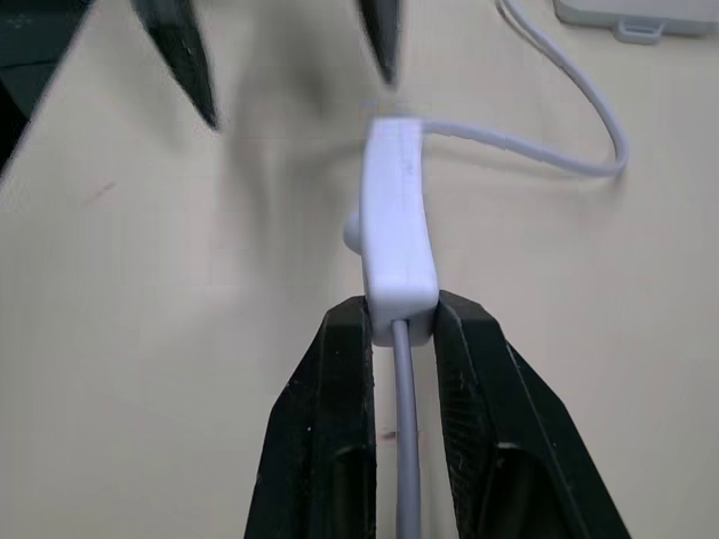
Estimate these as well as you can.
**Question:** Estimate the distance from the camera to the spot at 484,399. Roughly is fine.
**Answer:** about 6 cm

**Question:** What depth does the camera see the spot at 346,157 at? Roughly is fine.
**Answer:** about 20 cm

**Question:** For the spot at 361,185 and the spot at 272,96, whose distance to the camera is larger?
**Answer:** the spot at 272,96

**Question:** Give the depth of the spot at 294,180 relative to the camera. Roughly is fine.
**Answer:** about 19 cm

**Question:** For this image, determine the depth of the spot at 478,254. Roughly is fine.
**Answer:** about 18 cm

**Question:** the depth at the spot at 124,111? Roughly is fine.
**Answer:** about 21 cm

